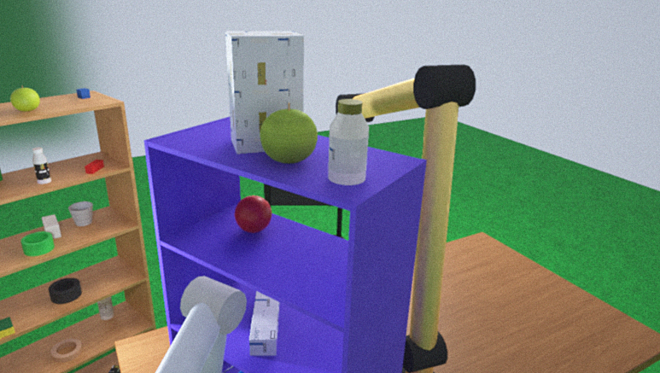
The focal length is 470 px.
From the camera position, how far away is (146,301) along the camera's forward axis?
212.0cm

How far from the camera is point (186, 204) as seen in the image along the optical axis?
0.850m

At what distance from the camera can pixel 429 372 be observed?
3.134 feet

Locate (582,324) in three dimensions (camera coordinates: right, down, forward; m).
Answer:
(0.645, 0.353, 1.226)

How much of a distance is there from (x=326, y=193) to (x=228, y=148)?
0.728 feet

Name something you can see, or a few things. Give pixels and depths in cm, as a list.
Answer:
- ball [253,213]: 81.7 cm
- box [264,326]: 84.1 cm
- bottle [348,144]: 58.8 cm

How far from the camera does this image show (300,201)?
2488mm

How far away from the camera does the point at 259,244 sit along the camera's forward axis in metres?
0.818

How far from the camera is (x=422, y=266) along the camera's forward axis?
2.875 feet

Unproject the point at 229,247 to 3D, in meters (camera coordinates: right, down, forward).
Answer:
(-0.172, 0.104, 0.807)

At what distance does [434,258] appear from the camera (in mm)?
864

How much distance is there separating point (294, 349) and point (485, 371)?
481mm

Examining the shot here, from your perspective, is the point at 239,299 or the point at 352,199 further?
the point at 239,299

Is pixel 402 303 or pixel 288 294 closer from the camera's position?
pixel 288 294

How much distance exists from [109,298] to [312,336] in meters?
1.628

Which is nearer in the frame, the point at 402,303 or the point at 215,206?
the point at 402,303

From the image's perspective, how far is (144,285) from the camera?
6.824 ft

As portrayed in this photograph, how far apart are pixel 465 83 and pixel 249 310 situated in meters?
0.583
